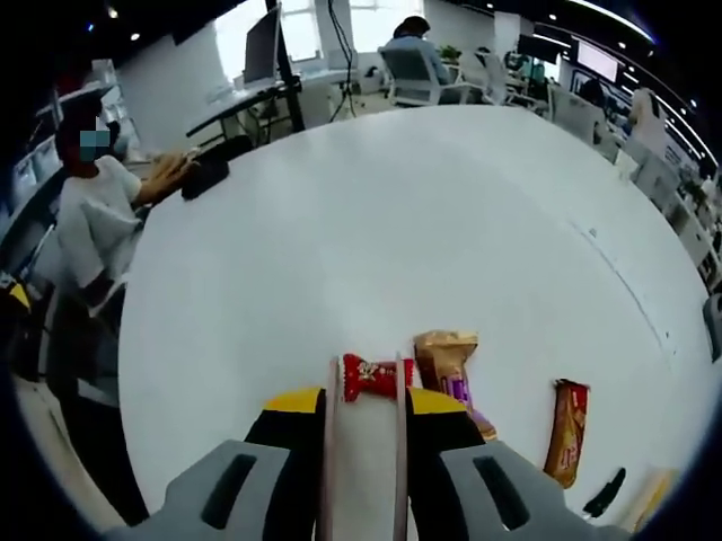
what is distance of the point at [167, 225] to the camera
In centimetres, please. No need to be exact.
22 cm
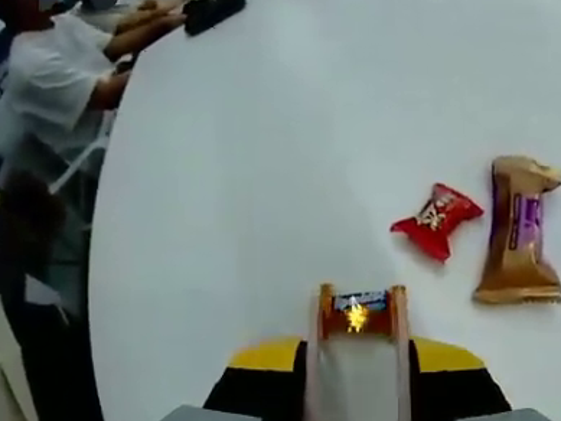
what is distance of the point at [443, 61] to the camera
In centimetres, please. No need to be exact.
19 cm
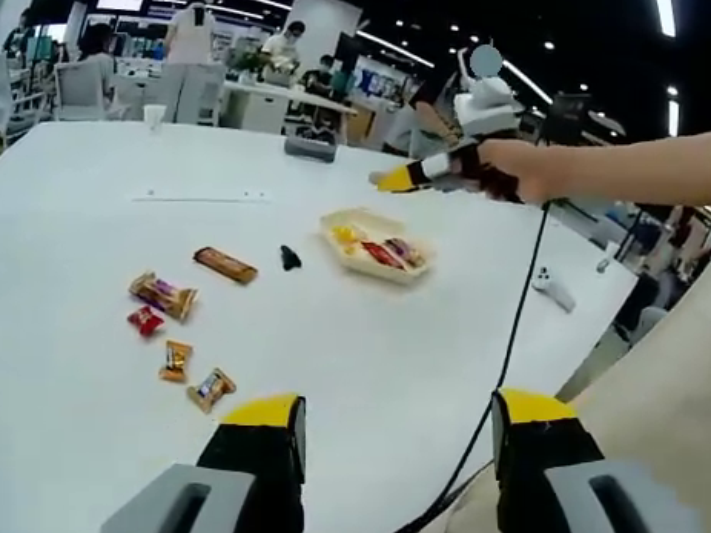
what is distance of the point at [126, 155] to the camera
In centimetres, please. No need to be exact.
60 cm
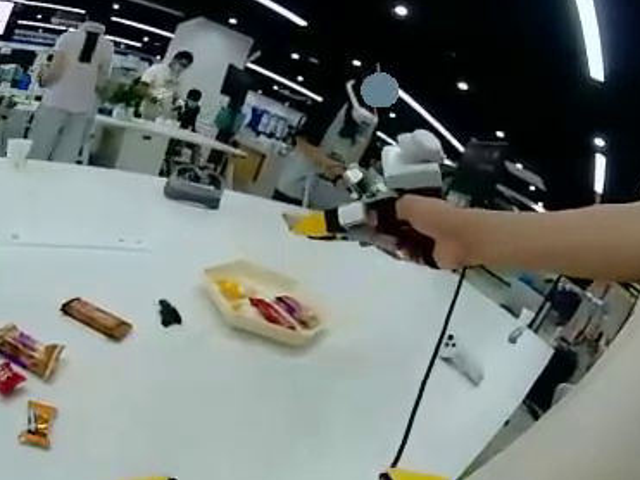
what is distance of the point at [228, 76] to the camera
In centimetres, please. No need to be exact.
369 cm
